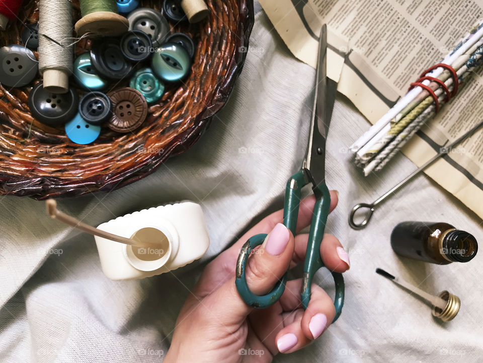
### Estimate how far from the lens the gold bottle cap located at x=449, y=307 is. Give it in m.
The camera is 0.438 m from the gold bottle cap located at x=449, y=307.

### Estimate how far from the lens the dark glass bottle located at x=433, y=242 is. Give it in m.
The camera is 0.426 m from the dark glass bottle located at x=433, y=242.

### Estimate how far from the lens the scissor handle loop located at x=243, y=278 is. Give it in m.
The camera is 0.370 m from the scissor handle loop located at x=243, y=278.

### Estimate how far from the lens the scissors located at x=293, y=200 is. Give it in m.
The camera is 0.395 m from the scissors located at x=293, y=200.

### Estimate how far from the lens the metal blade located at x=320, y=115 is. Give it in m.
The camera is 0.412 m from the metal blade located at x=320, y=115.

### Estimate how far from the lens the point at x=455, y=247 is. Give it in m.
The camera is 0.409 m from the point at x=455, y=247.

